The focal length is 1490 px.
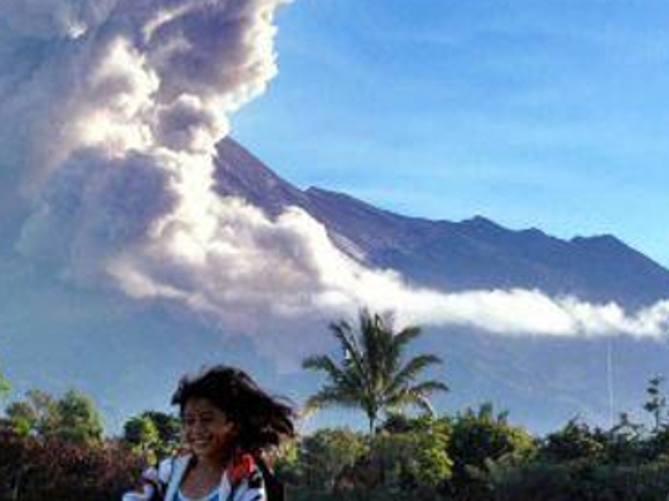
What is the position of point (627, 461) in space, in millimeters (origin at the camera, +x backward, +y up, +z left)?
(-78639, -11128, -15376)

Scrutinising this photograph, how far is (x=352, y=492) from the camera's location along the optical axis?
2991 inches

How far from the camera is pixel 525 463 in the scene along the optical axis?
76.9 metres

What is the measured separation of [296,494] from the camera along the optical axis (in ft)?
253

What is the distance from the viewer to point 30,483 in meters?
74.0

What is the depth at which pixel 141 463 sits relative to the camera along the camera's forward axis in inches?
2967

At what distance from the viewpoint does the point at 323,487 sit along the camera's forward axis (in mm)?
77700

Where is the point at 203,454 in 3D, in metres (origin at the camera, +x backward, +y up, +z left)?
(-9.36, -1.29, 0.83)

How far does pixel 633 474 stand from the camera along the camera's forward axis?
72714 mm

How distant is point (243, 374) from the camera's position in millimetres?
9503

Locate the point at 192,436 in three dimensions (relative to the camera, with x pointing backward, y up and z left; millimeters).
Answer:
(-9251, -1165, 890)

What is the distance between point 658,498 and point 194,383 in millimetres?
65202

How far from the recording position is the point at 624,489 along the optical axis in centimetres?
7260
